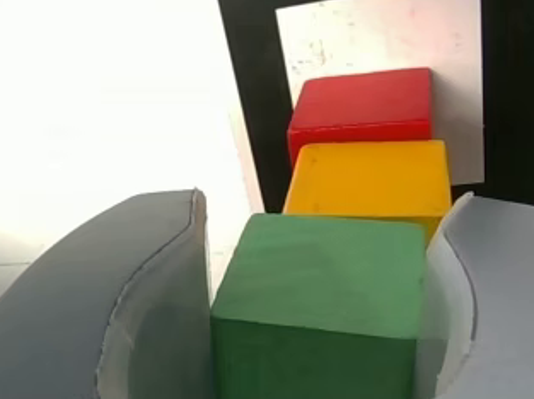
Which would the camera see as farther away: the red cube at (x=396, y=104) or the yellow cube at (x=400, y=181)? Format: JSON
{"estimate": "red cube"}
